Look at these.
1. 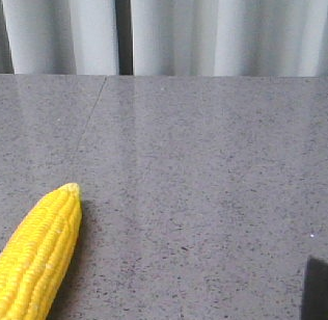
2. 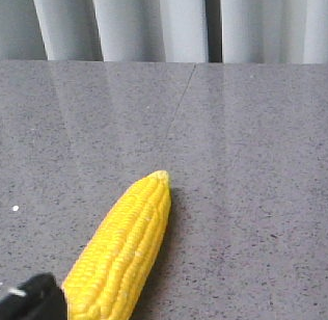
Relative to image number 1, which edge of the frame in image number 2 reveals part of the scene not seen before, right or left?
Left.
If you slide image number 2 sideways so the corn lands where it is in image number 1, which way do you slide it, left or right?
Left.
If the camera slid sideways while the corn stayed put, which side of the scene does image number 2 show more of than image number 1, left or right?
Left.
